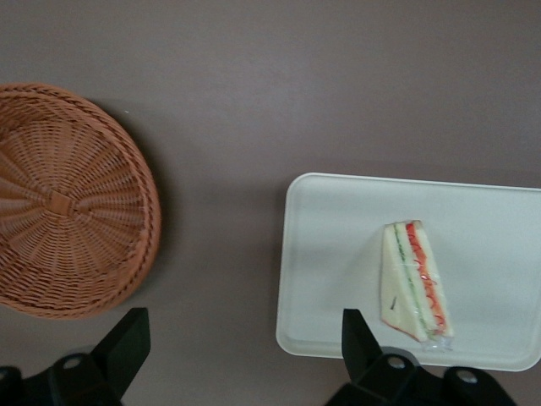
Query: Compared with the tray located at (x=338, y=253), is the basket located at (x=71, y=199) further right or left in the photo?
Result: left
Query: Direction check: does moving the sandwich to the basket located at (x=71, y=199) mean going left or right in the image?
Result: left
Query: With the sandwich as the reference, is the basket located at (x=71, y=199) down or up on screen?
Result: up
